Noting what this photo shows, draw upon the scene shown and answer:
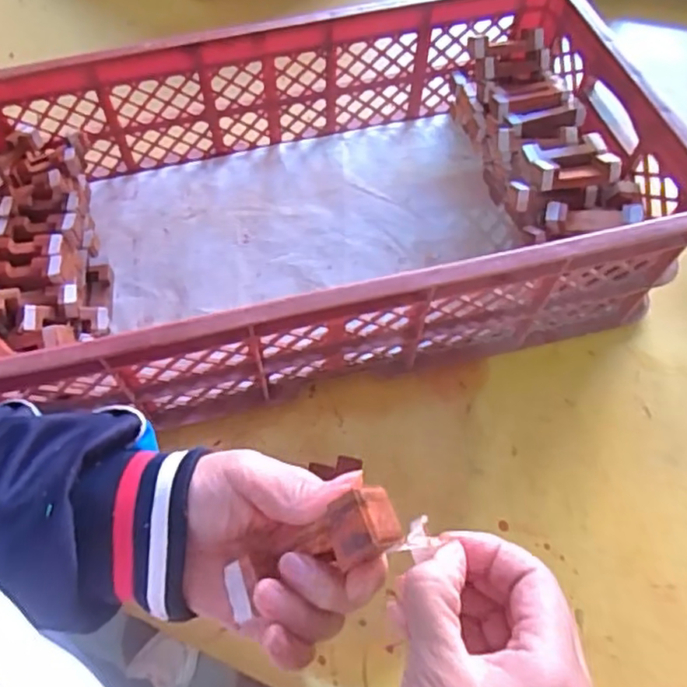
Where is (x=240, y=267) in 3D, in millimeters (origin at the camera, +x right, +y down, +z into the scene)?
(-110, -86, 642)

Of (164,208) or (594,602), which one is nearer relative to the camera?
(594,602)

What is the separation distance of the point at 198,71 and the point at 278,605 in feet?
1.66

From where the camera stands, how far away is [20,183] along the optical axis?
0.59 metres

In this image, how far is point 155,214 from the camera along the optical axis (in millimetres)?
672

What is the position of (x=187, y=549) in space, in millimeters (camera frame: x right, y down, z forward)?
(-72, 86, 302)

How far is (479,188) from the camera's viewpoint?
69.7 cm

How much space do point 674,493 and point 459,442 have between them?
180 millimetres

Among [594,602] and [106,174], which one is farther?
[106,174]

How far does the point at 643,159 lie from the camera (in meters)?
0.57

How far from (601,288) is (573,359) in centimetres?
8.9

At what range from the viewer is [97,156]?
663 millimetres

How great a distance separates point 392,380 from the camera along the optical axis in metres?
0.62

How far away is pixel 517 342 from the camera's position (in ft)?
2.07

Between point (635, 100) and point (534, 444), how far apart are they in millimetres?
323

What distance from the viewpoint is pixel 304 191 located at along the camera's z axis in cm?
68.7

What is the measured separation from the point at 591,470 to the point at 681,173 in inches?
10.57

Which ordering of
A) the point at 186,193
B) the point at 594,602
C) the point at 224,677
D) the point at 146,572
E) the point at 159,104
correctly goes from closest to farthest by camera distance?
1. the point at 146,572
2. the point at 594,602
3. the point at 159,104
4. the point at 186,193
5. the point at 224,677

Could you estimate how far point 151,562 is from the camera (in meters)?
0.30

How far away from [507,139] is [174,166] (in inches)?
14.76

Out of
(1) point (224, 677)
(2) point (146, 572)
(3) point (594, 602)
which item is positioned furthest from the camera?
(1) point (224, 677)

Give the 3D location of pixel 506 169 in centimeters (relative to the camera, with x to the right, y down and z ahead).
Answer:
(16.4, -18.4, 63.3)
